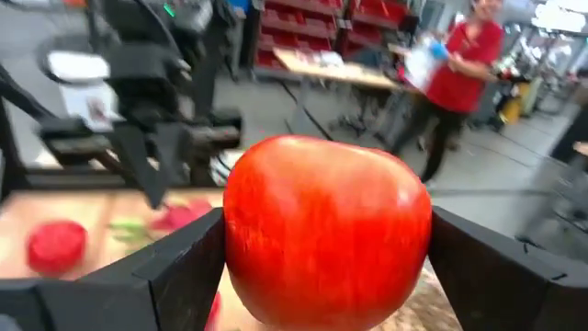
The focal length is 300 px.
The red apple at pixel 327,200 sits 81 mm from the camera.
